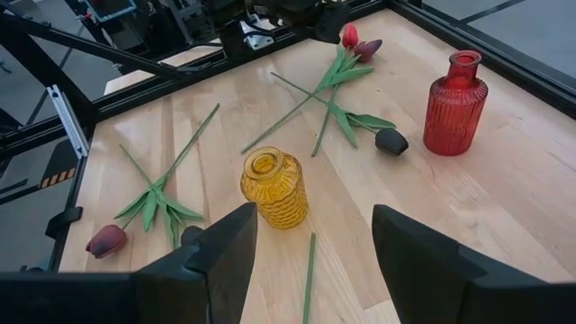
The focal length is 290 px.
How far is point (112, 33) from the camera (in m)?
2.409
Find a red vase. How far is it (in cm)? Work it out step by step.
Position in the image: (454, 103)
Opposite edges: (439, 155), (471, 51)
Apparent size = sqrt((471 - 439)^2 + (155 - 51)^2) = 109 px
True size: about 13.1 cm
Distance from the camera = focal length * true size / apparent size = 290 * 13.1 / 109 = 34.9 cm
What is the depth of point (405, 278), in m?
0.081
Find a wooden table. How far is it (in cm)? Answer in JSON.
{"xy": [504, 180], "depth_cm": 34.0}
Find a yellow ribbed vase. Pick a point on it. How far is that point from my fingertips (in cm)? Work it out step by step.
Where the fingertips would meet: at (318, 213), depth: about 10.9 cm
Yellow ribbed vase: at (273, 188), depth: about 30.8 cm
Ahead = object depth - fingertip depth = 30.8 - 10.9 = 19.9 cm
Right of the fingertips: about -2.8 cm
Down from the fingertips: about 0.8 cm
Distance = sqrt(ahead^2 + right^2 + down^2) = sqrt(19.9^2 + (-2.8)^2 + 0.8^2) = 20.1 cm
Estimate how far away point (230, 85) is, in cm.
61.4
